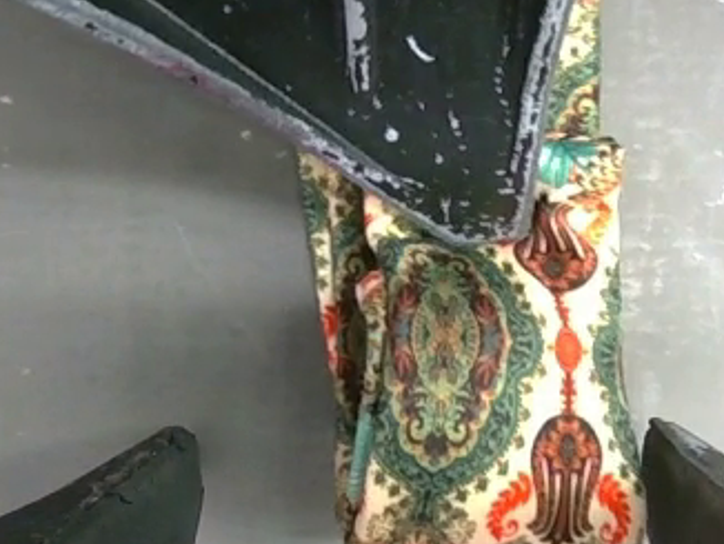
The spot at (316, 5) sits 9.6 cm from the camera.
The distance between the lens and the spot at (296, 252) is 14.8 cm.
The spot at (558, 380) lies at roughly 11.7 cm from the camera.
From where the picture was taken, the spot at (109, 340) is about 15.0 cm away.
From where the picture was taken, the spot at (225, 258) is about 14.8 cm away.
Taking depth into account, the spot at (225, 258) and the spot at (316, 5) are 6.1 cm apart.
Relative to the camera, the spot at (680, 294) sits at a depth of 14.9 cm.
